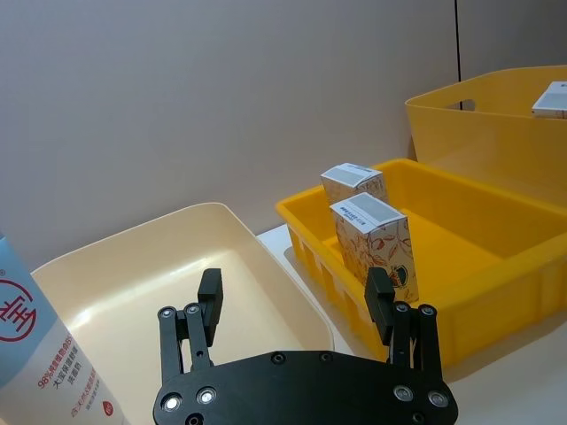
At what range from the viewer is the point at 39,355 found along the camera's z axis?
0.20 meters

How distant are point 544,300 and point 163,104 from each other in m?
0.42

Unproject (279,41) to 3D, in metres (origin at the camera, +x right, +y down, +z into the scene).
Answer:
(-0.004, -0.221, 0.444)

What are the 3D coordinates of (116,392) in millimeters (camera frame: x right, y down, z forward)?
(-149, 160, 309)

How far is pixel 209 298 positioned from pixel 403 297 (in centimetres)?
17.2

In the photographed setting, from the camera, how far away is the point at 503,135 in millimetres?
363

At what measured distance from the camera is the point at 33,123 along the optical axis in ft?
1.24

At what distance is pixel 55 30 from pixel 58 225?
21.6cm

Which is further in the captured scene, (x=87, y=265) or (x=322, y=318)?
(x=87, y=265)

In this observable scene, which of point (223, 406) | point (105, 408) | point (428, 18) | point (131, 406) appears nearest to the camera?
point (223, 406)

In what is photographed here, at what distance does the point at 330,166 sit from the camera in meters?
0.53

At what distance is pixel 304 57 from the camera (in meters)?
0.46

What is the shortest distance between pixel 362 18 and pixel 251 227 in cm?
33.1

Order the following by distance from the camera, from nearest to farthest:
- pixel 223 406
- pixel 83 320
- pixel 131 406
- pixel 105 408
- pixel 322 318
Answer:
pixel 223 406, pixel 322 318, pixel 105 408, pixel 131 406, pixel 83 320

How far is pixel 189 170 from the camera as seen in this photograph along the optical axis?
0.46m

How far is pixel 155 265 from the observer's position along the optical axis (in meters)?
0.45

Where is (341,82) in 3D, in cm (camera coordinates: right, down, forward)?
(8.3, -18.6, 49.3)

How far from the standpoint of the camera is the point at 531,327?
0.26 m

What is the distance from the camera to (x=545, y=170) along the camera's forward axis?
338mm

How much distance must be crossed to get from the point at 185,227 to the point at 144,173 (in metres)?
0.09

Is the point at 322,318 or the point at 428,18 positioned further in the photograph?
the point at 428,18

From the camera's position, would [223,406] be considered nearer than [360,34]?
Yes

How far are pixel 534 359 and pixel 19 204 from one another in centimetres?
51.5
